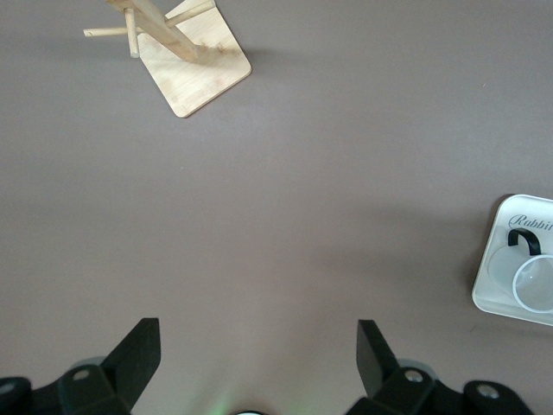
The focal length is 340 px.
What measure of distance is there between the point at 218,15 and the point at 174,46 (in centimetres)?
11.6

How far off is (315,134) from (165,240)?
351 millimetres

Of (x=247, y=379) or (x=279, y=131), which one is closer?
(x=279, y=131)

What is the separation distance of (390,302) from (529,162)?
1.122 feet

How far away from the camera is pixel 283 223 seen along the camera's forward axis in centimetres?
62.6

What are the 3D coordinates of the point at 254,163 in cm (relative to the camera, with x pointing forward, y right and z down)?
(61.3, -4.5, -8.6)

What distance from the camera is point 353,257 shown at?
62.4 centimetres

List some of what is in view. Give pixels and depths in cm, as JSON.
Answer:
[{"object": "tray", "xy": [488, 290], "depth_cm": 60.1}]

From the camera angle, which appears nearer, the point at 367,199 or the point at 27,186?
the point at 367,199

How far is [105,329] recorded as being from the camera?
2.283ft

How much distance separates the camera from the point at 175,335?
683 mm

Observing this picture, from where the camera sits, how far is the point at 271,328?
662mm

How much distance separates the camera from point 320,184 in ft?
1.996

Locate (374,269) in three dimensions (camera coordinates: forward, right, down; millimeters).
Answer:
(624, 178, 108)

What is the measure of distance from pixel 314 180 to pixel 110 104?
0.406 meters

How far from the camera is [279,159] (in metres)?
0.608

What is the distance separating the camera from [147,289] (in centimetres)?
67.2

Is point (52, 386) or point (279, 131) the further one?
point (279, 131)
